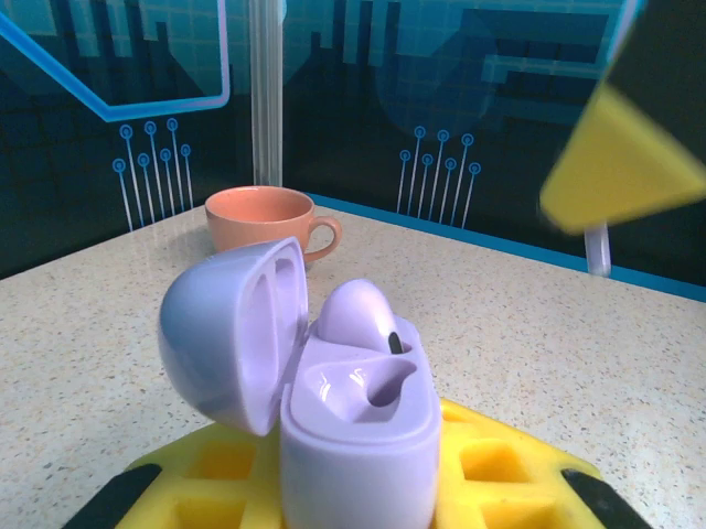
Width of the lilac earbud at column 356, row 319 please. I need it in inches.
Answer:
0.5
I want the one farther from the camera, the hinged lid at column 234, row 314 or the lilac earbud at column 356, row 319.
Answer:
lilac earbud
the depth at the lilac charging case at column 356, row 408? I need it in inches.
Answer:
2.4
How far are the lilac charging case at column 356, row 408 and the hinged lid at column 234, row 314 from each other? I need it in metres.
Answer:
0.023
